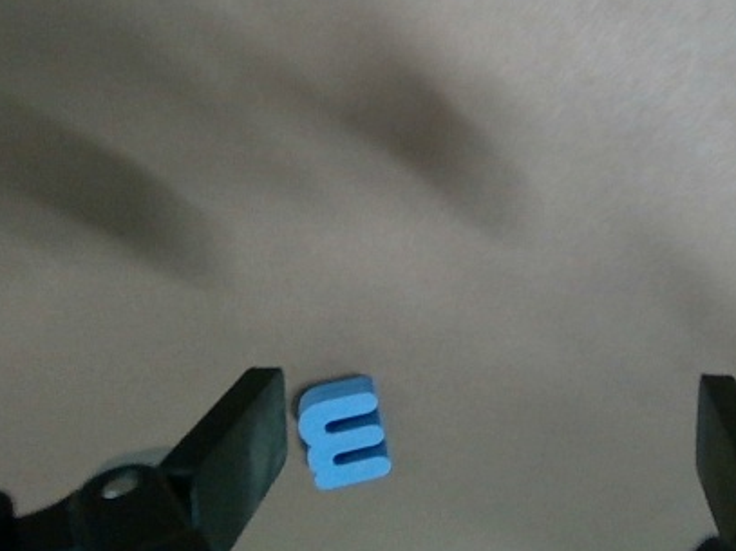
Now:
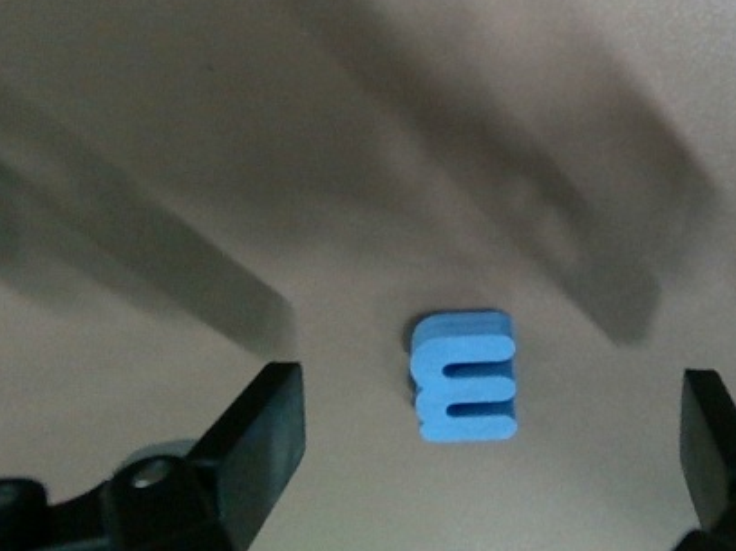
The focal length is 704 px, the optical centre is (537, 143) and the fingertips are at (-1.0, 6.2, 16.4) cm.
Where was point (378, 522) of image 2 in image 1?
out of view
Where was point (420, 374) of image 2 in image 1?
[307, 435]
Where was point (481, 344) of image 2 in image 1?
[352, 402]
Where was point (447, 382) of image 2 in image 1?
[330, 437]
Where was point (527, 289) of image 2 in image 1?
[379, 354]
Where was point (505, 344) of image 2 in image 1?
[370, 399]
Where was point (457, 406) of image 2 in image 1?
[341, 455]
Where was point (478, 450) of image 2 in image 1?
[362, 490]
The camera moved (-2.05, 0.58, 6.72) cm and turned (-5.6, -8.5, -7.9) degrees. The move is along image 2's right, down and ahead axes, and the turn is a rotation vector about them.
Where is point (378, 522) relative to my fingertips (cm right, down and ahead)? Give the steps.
In image 1: out of view, so can't triangulate
Depth by eye: about 20.1 cm
Right of the camera: about -4.6 cm
Down from the camera: about 11.0 cm
From the fingertips = (right, down, depth) - fingertips = (-4.6, 11.0, 20.1) - (-1.0, 6.2, 16.4) = (-3.6, 4.8, 3.7) cm
Between the fingers? no
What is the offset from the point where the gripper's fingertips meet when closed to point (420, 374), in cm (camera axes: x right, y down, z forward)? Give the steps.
In image 1: (307, 435)
Lens distortion: small
Without the rotation = (307, 435) rotated by (5.6, 8.5, 7.9) degrees = (393, 323)
Disparity in y = 323 - 374 = -51 px
Pixels from centre = 323 - 143 = 180 px
Depth = (focal length * move down - pixels from centre * move ahead) / disparity = (704 * 0.58 - 180 * 6.72) / (-51) = (408.32 - 1209.6) / (-51) = -801.28 / (-51) = 15.7 cm
Right of the camera = (x - centre x) * depth / focal length = (420 - 537) * 15.7 / 704 = -2.6 cm
Down from the camera = (y - centre y) * depth / focal length = (374 - 143) * 15.7 / 704 = 5.2 cm
From the fingertips = (right, down, depth) - fingertips = (-2.6, 5.2, 15.7) - (-1.0, 6.2, 16.4) = (-1.6, -1.0, -0.7) cm
Between the fingers? maybe
